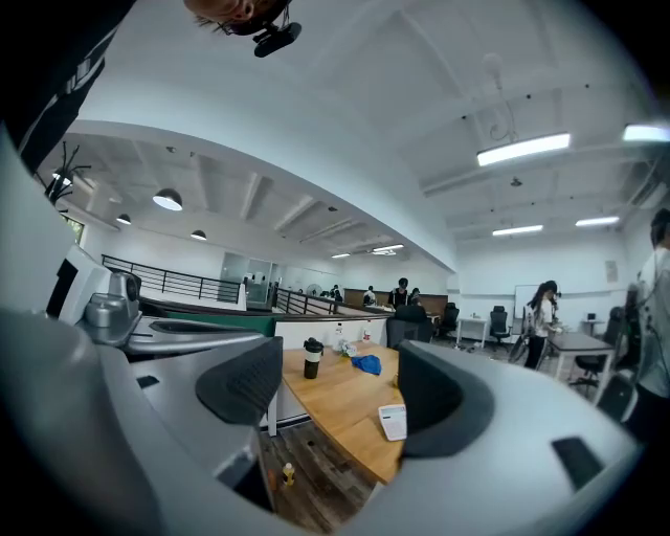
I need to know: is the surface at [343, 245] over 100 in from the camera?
Yes.

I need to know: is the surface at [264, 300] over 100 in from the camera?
Yes.

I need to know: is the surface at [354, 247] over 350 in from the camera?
No.

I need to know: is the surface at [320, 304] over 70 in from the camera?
Yes.

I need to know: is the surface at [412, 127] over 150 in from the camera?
No.

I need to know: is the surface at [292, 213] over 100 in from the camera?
Yes.

